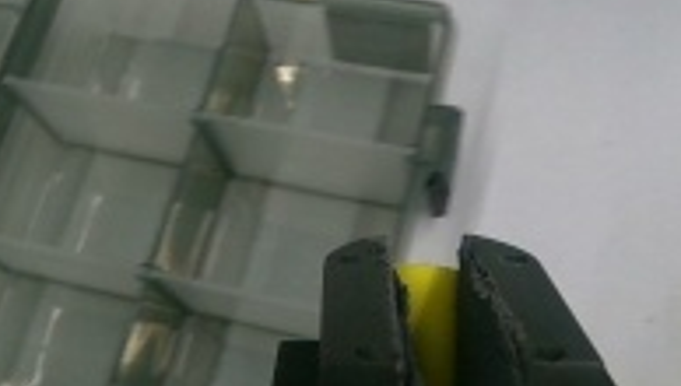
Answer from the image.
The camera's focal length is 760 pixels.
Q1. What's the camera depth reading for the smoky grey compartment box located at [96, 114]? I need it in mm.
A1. 240 millimetres

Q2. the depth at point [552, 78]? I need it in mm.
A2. 265 millimetres

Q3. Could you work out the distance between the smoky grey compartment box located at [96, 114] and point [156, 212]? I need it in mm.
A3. 38 millimetres

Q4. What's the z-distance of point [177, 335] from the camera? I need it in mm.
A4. 236 millimetres

